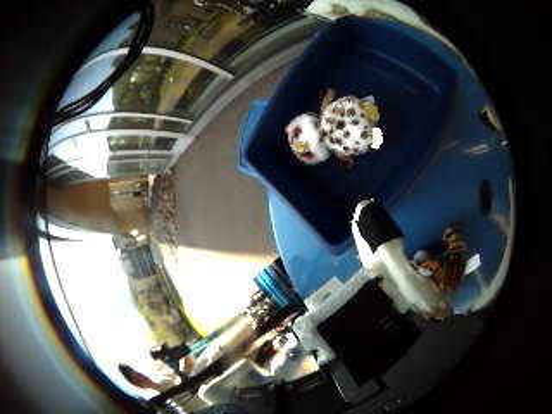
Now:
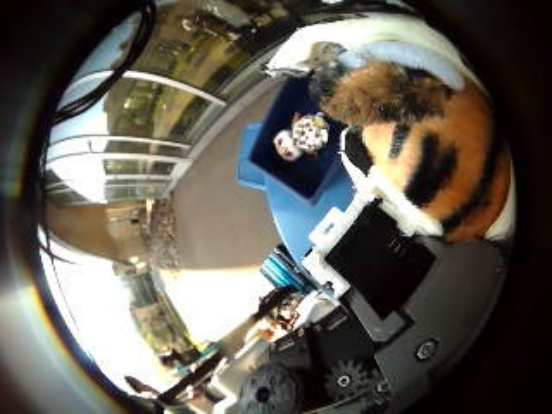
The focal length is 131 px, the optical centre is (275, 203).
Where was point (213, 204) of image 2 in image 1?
[213, 184]
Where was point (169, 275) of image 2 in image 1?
[168, 249]
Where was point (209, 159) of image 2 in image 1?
[212, 136]
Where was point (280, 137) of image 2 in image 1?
[298, 124]
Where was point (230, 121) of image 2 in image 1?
[236, 96]
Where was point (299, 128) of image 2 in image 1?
[334, 115]
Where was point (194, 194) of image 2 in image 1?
[194, 171]
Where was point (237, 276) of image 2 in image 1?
[232, 261]
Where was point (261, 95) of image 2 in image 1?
[274, 70]
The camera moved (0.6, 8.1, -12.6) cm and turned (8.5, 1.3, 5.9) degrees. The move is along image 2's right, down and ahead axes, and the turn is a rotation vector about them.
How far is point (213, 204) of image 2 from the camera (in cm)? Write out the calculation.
In image 1: (213, 184)
Lens distortion: small
With the camera's turn undone = (213, 184) rotated by (-8.5, -1.3, -5.9) degrees = (209, 210)
Shift in y = 210 - 204 = 6 px, too small to triangulate
Estimated depth ≈ 195.7 cm
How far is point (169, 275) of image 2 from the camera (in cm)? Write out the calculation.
In image 1: (168, 249)
Lens distortion: too large to triangulate
Estimated depth ≈ 408.2 cm
